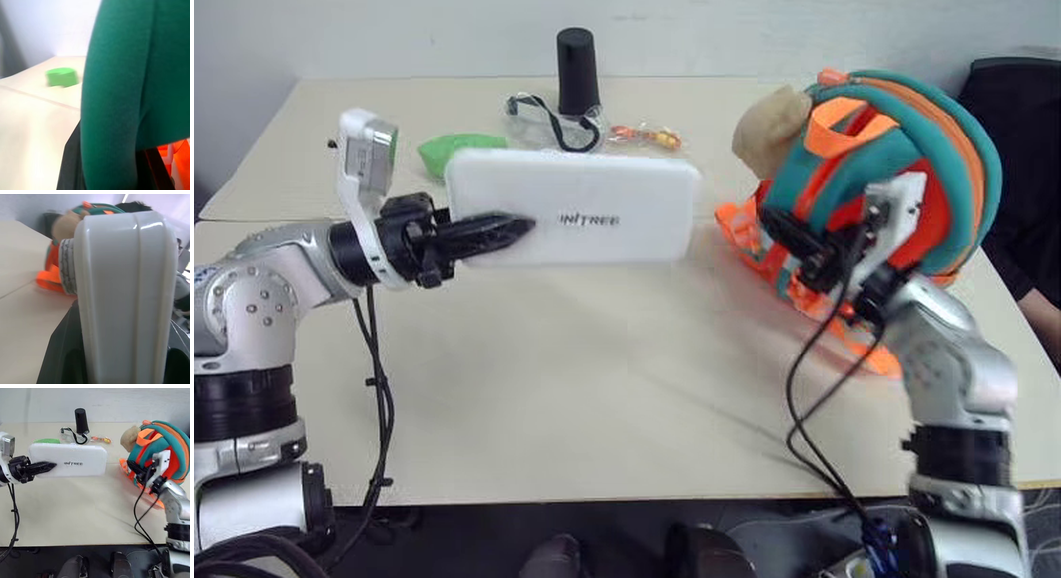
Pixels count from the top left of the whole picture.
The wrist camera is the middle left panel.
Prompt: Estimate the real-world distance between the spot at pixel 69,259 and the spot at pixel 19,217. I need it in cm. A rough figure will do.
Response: 90

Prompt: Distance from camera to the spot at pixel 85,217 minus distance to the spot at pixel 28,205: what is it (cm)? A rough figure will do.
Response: -75

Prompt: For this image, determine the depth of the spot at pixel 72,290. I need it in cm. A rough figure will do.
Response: 7

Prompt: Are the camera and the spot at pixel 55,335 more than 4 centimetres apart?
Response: Yes.

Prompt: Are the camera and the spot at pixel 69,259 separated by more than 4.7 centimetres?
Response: Yes.

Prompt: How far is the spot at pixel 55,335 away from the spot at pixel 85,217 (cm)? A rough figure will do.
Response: 5

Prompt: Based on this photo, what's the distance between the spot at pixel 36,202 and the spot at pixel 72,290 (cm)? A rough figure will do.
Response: 97

